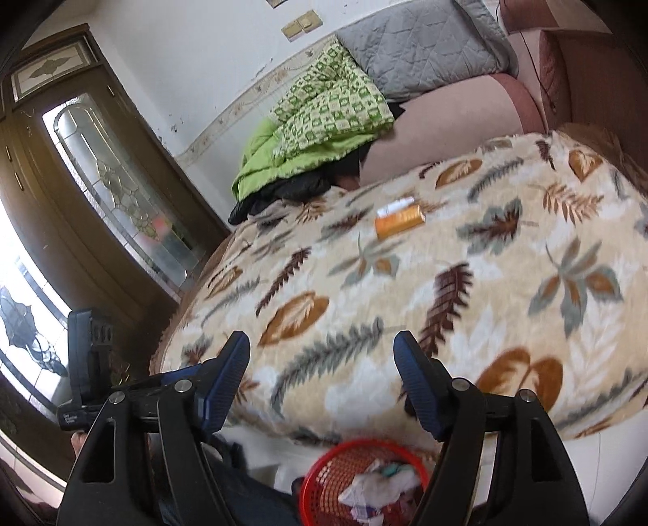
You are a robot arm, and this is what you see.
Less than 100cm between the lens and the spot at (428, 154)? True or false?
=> True
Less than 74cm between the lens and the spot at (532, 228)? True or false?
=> True
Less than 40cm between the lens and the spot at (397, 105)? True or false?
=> False
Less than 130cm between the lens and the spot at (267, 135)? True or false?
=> True
